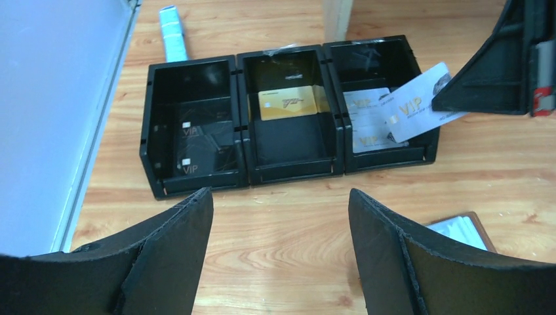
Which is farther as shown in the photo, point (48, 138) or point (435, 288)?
point (48, 138)

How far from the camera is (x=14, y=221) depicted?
0.344 meters

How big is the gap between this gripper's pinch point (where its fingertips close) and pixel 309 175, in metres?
0.213

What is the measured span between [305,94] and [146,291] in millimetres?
401

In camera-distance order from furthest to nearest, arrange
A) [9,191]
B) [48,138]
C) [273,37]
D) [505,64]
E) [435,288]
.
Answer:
[273,37] > [48,138] > [9,191] > [505,64] > [435,288]

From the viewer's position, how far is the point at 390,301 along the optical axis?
0.300 ft

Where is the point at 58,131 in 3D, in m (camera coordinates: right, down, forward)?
(-0.330, -0.042, 0.412)

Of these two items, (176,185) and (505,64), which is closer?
(505,64)

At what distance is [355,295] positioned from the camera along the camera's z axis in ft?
1.069

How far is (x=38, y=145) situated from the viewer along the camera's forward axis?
1.243ft

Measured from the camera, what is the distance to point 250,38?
514mm

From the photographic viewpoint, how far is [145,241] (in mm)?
78

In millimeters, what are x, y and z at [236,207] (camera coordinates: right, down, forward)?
(-62, 62, 377)

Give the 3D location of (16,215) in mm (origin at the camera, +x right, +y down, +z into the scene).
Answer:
(-330, 68, 346)

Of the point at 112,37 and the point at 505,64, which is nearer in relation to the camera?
the point at 505,64

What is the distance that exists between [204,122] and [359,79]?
25.4 cm

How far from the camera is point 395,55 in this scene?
0.411 metres

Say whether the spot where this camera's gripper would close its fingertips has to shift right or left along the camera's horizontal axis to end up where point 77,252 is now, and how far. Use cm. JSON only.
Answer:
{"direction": "left", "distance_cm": 4.8}

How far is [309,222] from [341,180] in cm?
7.3

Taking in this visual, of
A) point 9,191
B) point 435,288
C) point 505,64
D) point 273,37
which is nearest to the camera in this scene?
point 435,288

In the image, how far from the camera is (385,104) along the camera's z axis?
0.334 meters

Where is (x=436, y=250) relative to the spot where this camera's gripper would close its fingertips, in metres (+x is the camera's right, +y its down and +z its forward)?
(0.041, 0.006, -0.076)

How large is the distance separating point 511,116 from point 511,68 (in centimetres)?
27.5

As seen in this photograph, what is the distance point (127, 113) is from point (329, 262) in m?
0.379

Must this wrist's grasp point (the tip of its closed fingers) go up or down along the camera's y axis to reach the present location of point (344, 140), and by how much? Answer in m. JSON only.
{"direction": "up", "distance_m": 0.042}

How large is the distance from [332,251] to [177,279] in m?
0.279

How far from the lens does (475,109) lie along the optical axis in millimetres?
242
